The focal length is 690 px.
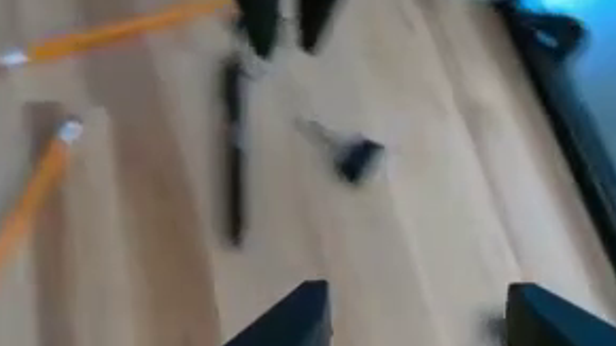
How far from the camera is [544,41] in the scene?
626mm

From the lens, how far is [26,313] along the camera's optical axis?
327mm

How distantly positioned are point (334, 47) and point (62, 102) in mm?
207

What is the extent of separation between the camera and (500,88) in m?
0.58

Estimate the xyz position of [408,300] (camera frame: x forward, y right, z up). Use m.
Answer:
(0.424, 0.063, -0.079)

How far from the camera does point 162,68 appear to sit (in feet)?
1.44

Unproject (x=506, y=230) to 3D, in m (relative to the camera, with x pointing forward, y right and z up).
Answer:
(0.493, 0.146, -0.042)

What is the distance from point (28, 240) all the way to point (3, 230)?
12 millimetres

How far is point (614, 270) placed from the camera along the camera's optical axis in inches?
20.54

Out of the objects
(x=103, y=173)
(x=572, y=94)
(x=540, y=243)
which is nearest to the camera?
(x=103, y=173)

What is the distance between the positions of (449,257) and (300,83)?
0.516 ft

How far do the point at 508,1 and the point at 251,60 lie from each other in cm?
29.3

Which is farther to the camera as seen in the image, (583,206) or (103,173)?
(583,206)

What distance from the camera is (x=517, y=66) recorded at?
61.4 centimetres

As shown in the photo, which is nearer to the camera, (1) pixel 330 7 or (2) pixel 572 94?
(1) pixel 330 7

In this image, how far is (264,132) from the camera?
447 mm

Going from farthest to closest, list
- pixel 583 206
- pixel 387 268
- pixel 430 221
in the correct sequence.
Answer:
pixel 583 206 > pixel 430 221 > pixel 387 268

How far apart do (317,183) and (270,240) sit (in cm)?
5.7

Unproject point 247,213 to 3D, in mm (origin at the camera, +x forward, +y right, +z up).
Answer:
(408, -34, -24)

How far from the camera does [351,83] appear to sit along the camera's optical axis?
507 mm

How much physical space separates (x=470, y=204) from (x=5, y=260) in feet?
1.00

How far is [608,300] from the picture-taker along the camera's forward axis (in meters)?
0.50

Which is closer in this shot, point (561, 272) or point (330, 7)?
point (330, 7)
